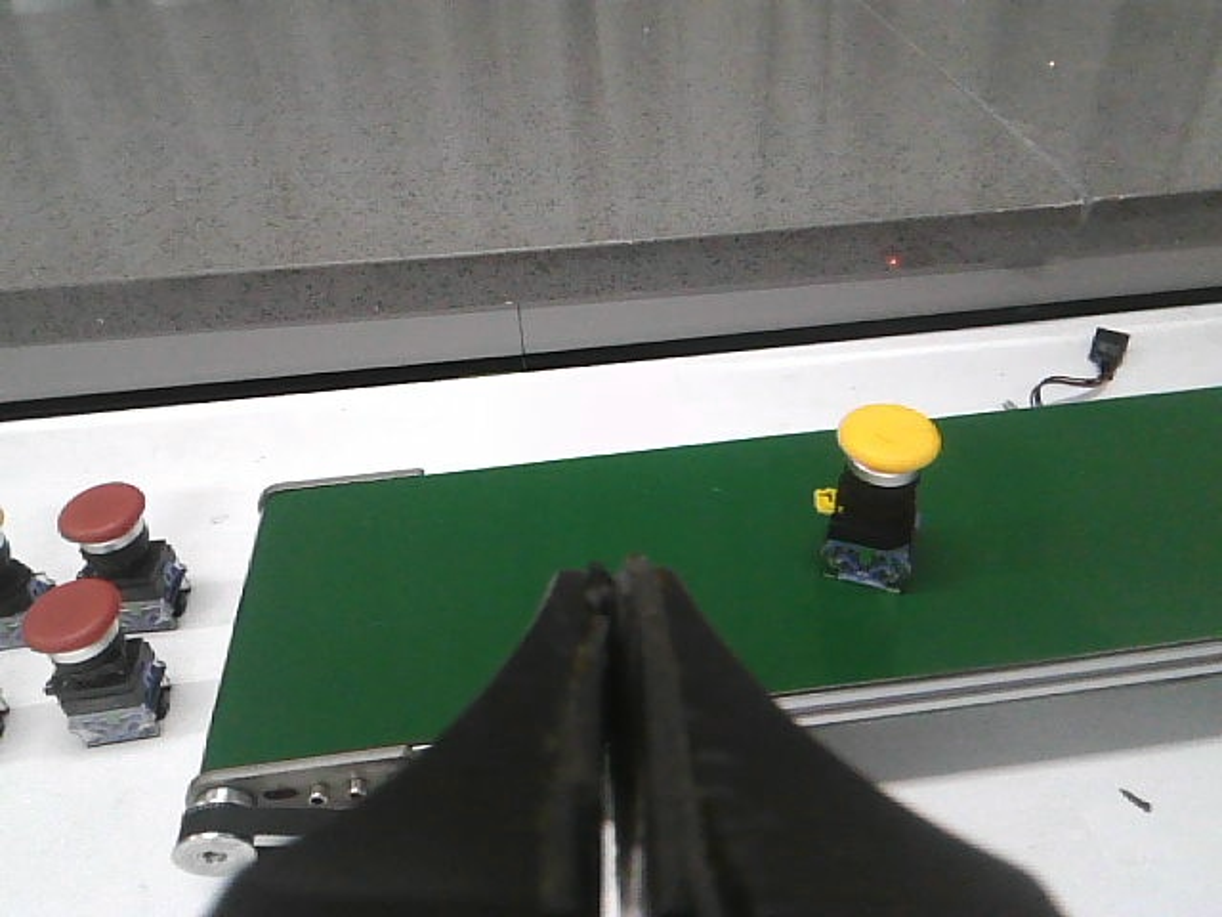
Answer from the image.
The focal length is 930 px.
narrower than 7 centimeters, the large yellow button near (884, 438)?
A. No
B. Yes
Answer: B
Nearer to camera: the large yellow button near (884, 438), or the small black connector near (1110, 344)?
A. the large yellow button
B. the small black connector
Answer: A
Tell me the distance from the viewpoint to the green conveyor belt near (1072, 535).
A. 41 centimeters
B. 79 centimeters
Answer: A
